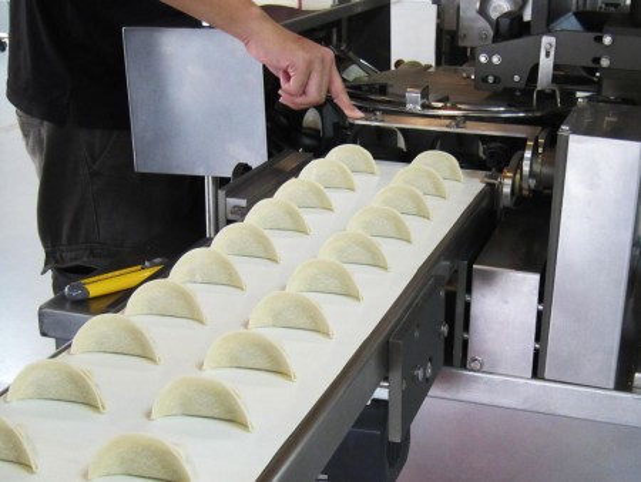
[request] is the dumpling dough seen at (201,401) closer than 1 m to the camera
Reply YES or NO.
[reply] NO
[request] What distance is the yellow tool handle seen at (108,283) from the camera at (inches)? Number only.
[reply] 88
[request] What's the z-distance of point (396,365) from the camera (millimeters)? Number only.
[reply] 1870
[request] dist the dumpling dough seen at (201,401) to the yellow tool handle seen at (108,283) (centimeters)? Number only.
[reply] 57
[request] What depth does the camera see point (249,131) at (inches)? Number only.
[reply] 99
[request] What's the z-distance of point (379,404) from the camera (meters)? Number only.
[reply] 2.05
